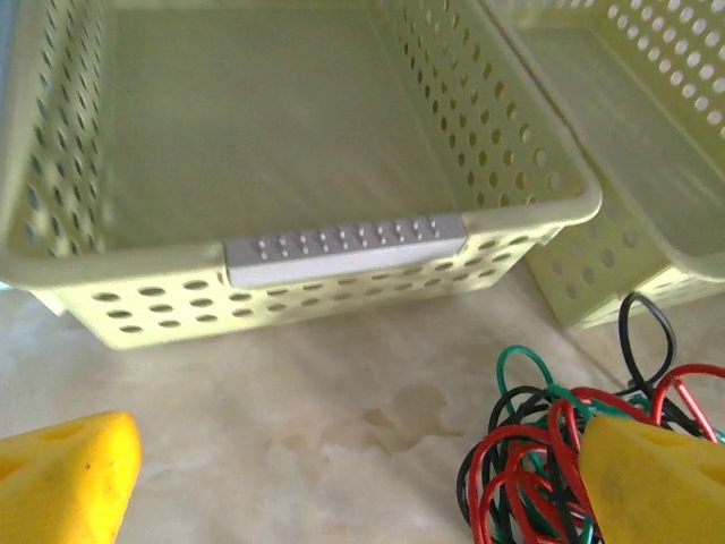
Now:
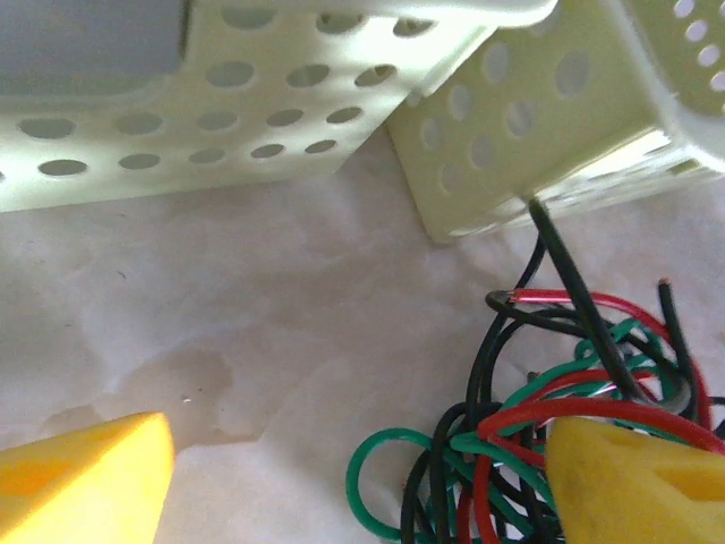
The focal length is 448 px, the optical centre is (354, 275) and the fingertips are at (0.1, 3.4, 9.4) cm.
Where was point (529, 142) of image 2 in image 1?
[614, 270]
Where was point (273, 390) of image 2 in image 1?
[469, 408]
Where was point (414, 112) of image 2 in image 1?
[542, 253]
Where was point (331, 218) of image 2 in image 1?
[494, 312]
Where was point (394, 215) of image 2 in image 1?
[534, 310]
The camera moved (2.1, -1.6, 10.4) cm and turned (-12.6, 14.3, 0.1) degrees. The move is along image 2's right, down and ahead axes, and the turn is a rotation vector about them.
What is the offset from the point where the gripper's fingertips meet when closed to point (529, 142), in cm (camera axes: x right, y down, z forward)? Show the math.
Same point in image 1: (614, 270)
Lens distortion: too large to triangulate
Estimated depth ≈ 10.5 cm
Right of the camera = (x − centre x) × depth ÷ focal length = (529 − 354) × 10.5 ÷ 448 = 4.1 cm
Down from the camera = (y − centre y) × depth ÷ focal length = (142 − 275) × 10.5 ÷ 448 = -3.1 cm
Offset = (right, down, depth) − fingertips = (4.1, -3.1, 10.5) − (0.1, 3.4, 9.4) = (4.0, -6.5, 1.1) cm
If I closed now, would that point be between the fingertips? no
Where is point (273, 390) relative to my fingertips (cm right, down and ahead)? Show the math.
Same point in image 1: (469, 408)
Lens distortion: small
Corrected for the turn = (469, 408) rotated by (12.6, -14.3, -0.1) degrees = (352, 303)
Parallax in y = 303 − 390 = -87 px
Pixels from centre = 303 − 275 = 28 px
Depth = (focal length × move down − pixels from centre × move ahead) ÷ parallax = (448 × (-1.6) − 28 × 10.4) ÷ (-87) = (-716.8 − 291.2) ÷ (-87) = -1008 ÷ (-87) = 11.6 cm
Right of the camera = (x − centre x) × depth ÷ focal length = (273 − 354) × 11.6 ÷ 448 = -2.1 cm
Down from the camera = (y − centre y) × depth ÷ focal length = (390 − 275) × 11.6 ÷ 448 = 3.0 cm
Offset = (right, down, depth) − fingertips = (-2.1, 3.0, 11.6) − (0.1, 3.4, 9.4) = (-2.2, -0.4, 2.2) cm
If I closed now, would that point be between the fingertips? no
